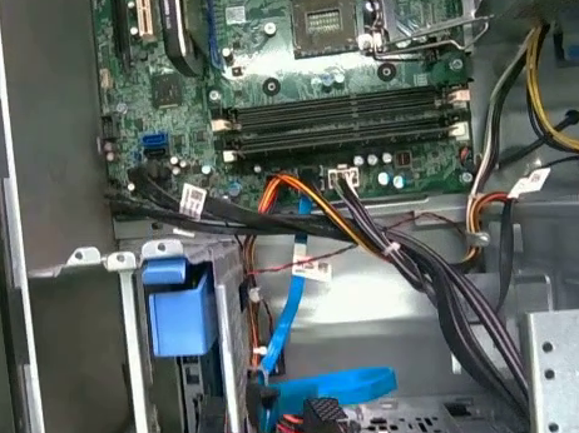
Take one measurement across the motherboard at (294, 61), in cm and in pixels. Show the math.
Physical size ≈ 24.4 cm
Endpoints: (99, 67), (466, 56)
Size in pixels = √((466 − 99)² + (67 − 56)²) = 367 px
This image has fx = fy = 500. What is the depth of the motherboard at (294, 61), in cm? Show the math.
Distance = focal length × physical size / size in pixels = 500 × 24.4 / 367 = 33.2 cm
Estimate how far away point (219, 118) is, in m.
0.32
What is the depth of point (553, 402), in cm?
18.1
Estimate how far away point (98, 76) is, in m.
0.35
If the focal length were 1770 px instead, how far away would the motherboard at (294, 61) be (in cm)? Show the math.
Distance = focal length × physical size / size in pixels = 1770 × 24.4 / 367 = 117.7 cm
